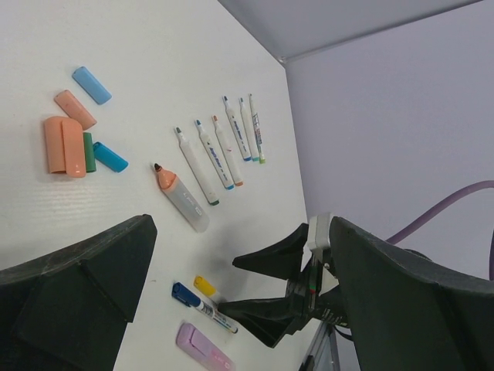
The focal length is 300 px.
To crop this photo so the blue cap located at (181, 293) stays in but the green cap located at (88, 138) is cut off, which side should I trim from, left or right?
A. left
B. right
A
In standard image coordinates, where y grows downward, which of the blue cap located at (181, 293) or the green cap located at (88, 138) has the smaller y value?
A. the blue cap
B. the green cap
B
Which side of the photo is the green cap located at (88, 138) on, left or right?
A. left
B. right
A
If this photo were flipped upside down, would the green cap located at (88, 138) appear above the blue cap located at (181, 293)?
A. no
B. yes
A
